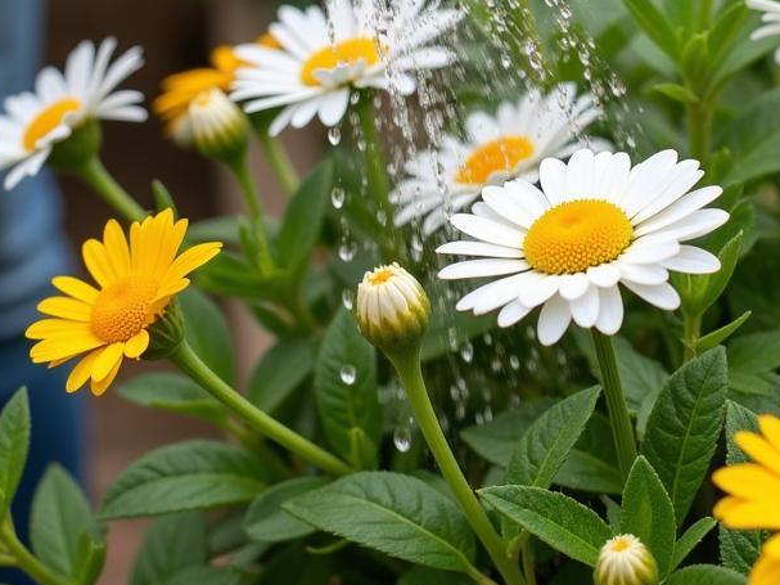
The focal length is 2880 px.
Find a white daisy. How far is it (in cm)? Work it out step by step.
Location: (585, 241)
Edge pixels: (440, 277), (721, 211)
Size in pixels = √((721 - 440)² + (277 - 211)²) = 289 px
True size ≈ 8.4 cm
Distance = focal length · true size / size in pixels = 2880 · 8.4 / 289 = 83.7 cm
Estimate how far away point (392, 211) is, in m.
1.004
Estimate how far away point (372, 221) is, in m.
1.008
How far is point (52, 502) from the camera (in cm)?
98.6
